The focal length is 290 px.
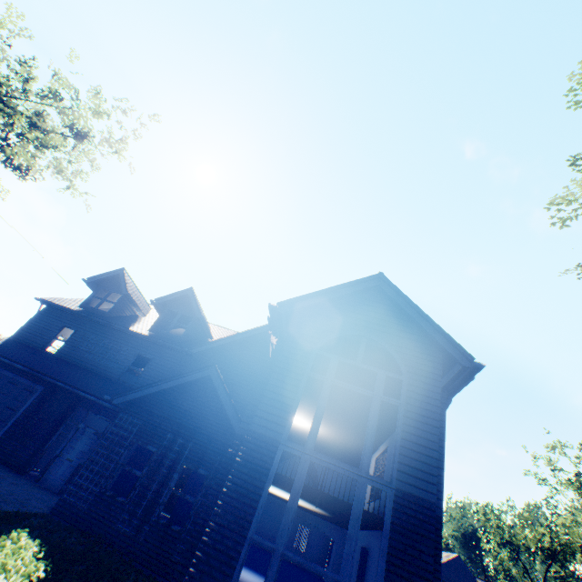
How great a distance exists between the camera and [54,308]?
1691cm

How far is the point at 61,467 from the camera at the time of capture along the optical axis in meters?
11.9

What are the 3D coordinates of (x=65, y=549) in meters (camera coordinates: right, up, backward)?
(-5.27, -6.06, -6.81)

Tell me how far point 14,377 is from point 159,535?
11718 millimetres

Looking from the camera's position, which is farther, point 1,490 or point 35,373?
point 35,373

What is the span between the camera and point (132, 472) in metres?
9.78

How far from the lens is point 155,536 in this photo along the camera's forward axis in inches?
331

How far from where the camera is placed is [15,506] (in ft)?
26.2

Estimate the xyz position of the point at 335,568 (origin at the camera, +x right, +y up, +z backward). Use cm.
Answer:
(257, -1617, -1694)

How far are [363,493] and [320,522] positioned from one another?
16.1 m

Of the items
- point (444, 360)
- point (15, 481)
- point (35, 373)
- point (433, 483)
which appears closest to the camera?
point (433, 483)

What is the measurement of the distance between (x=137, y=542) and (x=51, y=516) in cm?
301

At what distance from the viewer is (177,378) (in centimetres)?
1083

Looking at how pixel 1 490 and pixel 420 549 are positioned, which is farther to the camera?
pixel 1 490

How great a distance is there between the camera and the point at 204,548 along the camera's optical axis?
17.9 ft

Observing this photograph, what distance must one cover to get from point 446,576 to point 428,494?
85.5 metres

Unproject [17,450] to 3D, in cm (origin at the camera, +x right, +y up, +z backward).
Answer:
(-1146, -669, -1220)

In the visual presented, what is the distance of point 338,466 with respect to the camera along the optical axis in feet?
20.3

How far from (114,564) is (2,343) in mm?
13309

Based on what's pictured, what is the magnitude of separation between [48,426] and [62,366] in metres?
2.68

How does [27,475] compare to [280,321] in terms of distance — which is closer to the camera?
[280,321]

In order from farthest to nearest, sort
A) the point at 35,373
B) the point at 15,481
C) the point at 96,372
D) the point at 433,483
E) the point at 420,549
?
the point at 96,372
the point at 35,373
the point at 15,481
the point at 433,483
the point at 420,549

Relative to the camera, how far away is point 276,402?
7.15 meters
